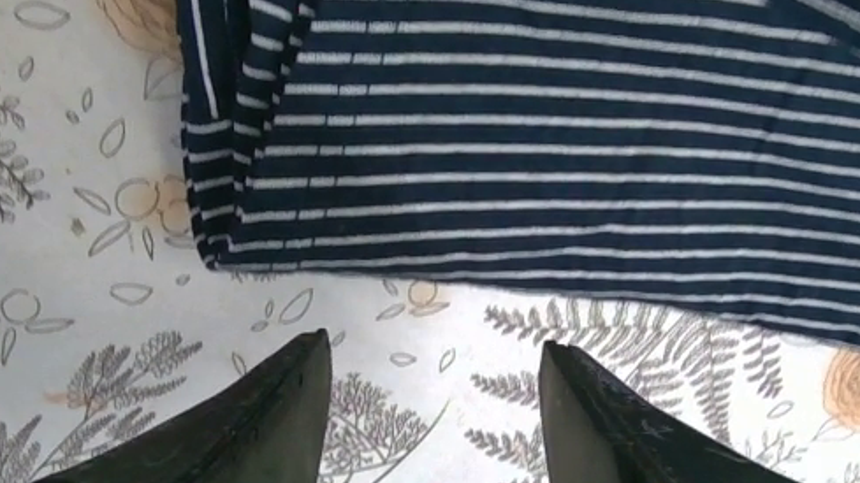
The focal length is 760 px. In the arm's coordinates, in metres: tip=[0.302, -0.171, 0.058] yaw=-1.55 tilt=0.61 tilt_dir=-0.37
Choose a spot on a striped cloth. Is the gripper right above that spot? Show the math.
Striped cloth: pixel (537, 93)
Spot straight below the gripper: (388, 285)
Error right in the image: about 0.037 m
Error up in the image: about 0.047 m
Image right, in the arm's axes = (cos(yaw), sin(yaw)) = (cos(-1.55), sin(-1.55)) = (0.021, -1.000)
Image up, in the arm's axes = (-sin(yaw), cos(yaw)) = (1.000, 0.021)
Move = error right * image right + error up * image up = 0.037 * (0.021, -1.000) + 0.047 * (1.000, 0.021) = (0.048, -0.036) m
Target = tip + move = (0.302, -0.171) + (0.048, -0.036) = (0.350, -0.207) m
Length of the move = sqrt(0.048^2 + (-0.036)^2) = 0.060 m
Lined up (within 0.02 m)? 0.060 >= 0.02, so no
